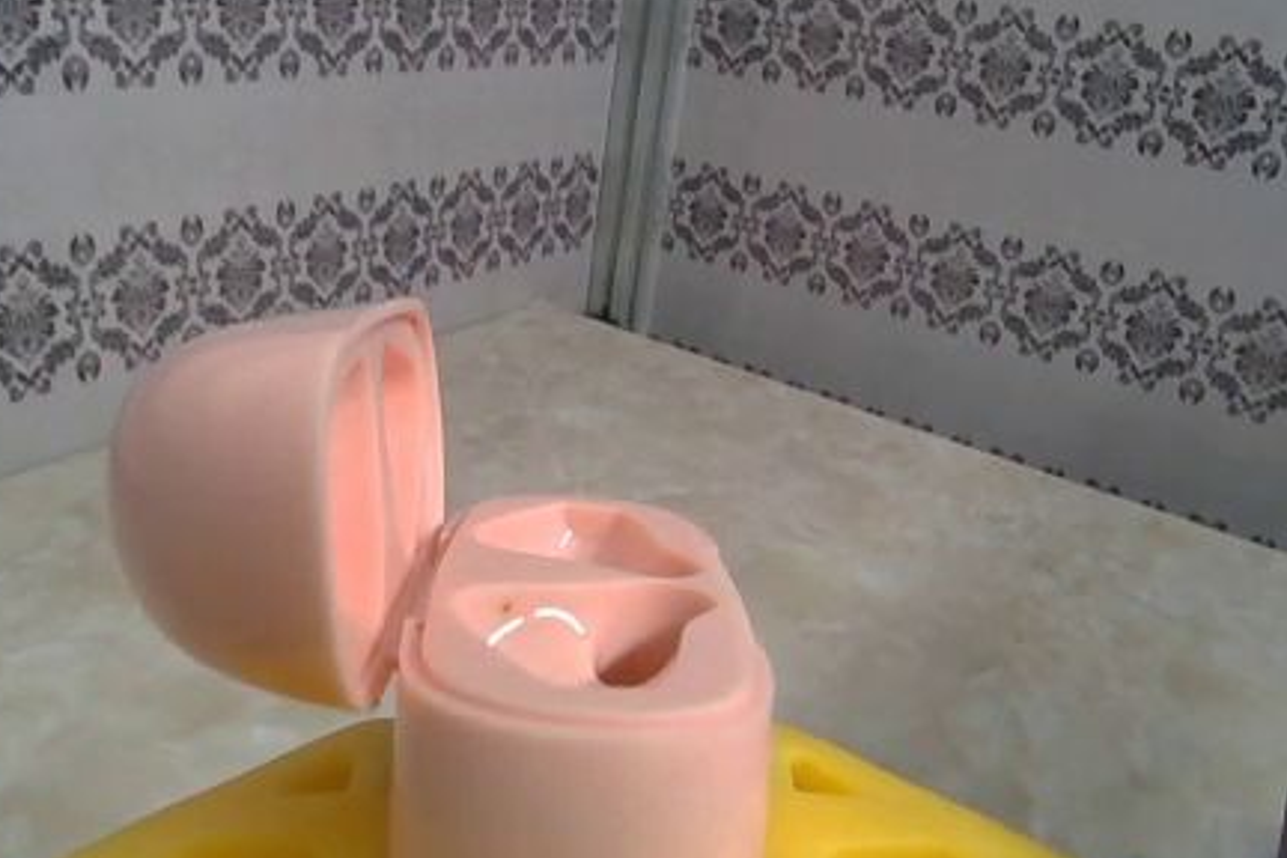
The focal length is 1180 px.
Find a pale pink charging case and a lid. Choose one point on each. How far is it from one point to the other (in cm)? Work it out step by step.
Pale pink charging case: pixel (585, 701), depth ~ 5.8 cm
Lid: pixel (281, 445), depth ~ 6.7 cm
Difference in the image plane ~ 2.1 cm
Depth difference = 6.7 - 5.8 = 0.9 cm
Total distance = sqrt(difference in the image plane**2 + depth difference**2) = sqrt(2.1**2 + 0.9**2) = 2.3 cm
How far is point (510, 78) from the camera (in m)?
0.73
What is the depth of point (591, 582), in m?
0.08
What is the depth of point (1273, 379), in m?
0.65
